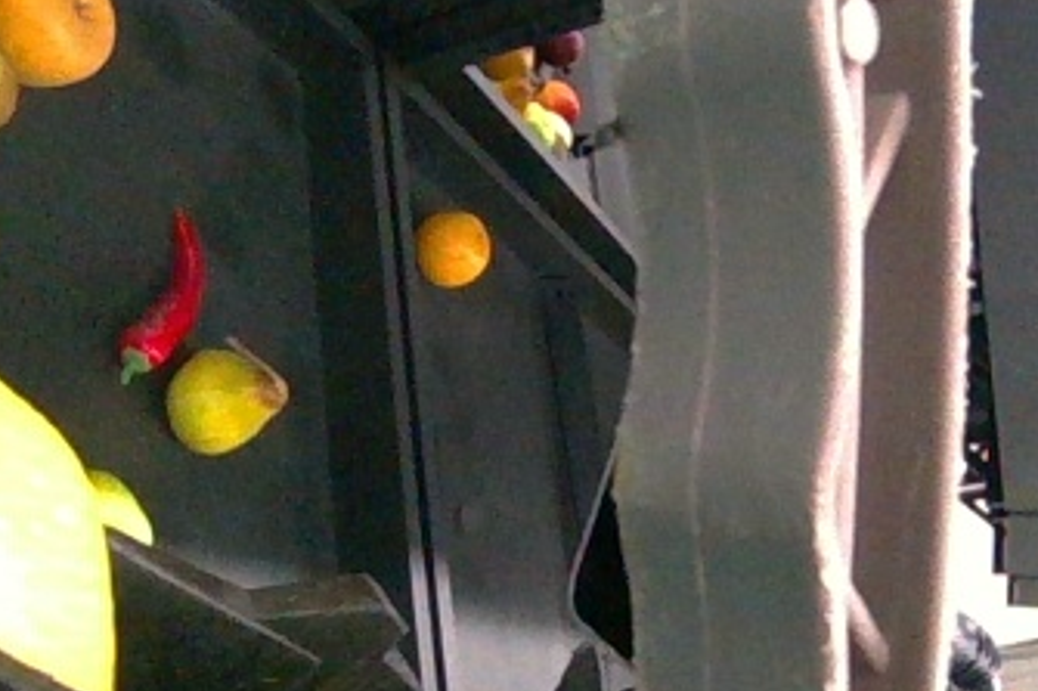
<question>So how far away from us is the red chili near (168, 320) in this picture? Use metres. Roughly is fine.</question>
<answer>The depth is 0.81 m.</answer>
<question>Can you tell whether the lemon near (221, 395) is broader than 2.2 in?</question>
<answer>Yes</answer>
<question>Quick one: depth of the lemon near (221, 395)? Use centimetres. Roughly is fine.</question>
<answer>Around 80 cm.</answer>
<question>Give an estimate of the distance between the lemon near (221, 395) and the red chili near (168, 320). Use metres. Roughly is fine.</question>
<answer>Roughly 0.06 m.</answer>
